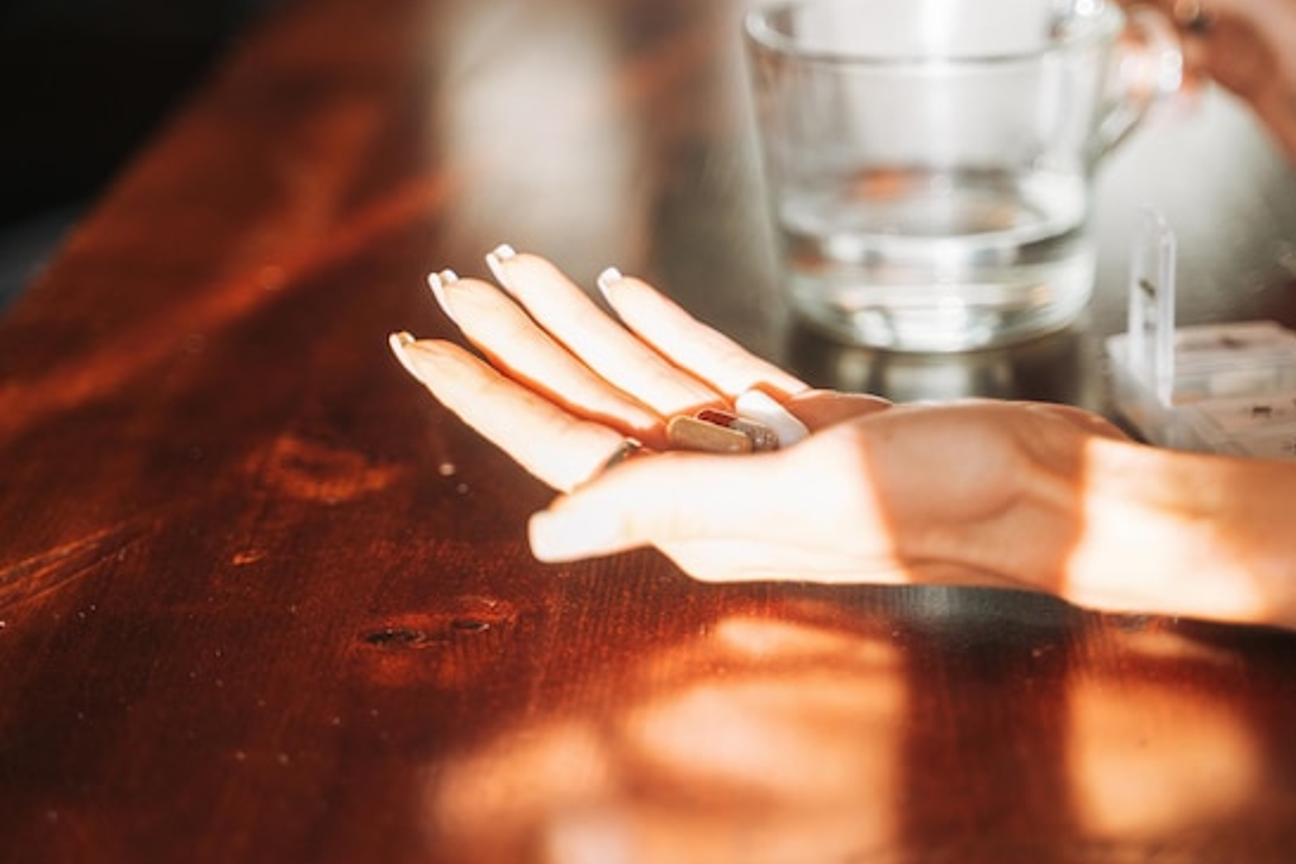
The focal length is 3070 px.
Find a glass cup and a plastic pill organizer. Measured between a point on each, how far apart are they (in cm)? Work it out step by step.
Glass cup: pixel (943, 150), depth ≈ 84.1 cm
Plastic pill organizer: pixel (1235, 380), depth ≈ 75.6 cm
Gap in the image plane ≈ 9.1 cm
Depth gap = 84.1 - 75.6 = 8.5 cm
Total distance = √(gap in the image plane² + depth gap²) = √(9.1² + 8.5²) = 12.5 cm
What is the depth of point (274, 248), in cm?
93.6
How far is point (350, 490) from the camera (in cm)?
74.1
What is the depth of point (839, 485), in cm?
62.7
